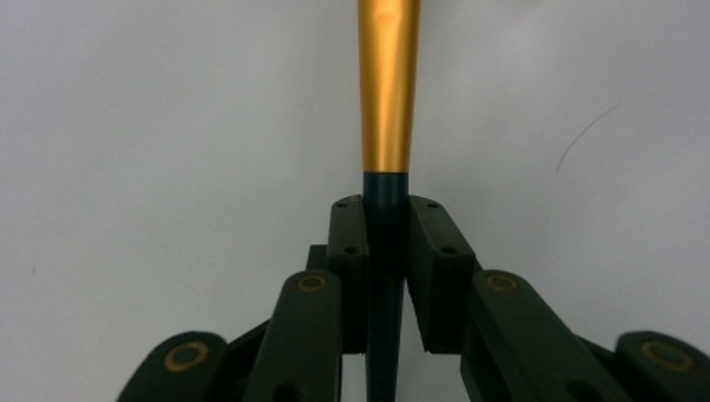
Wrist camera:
Operator: how far away is the surface at (136, 218) from the camera in this shot
Answer in metres.
Robot: 0.130 m
Operator: How much distance lies between the surface at (394, 87) and the surface at (99, 151), point to point (metres)?
Robot: 0.109 m
Operator: dist the surface at (136, 218) to the surface at (545, 220) (metres)?
Robot: 0.148 m
Operator: Depth to the surface at (394, 87), please. Answer in metres.
Robot: 0.082 m
Operator: If you stretched a string from the surface at (521, 210) straight to the surface at (67, 42), how long would it be (metres)?
Robot: 0.169 m
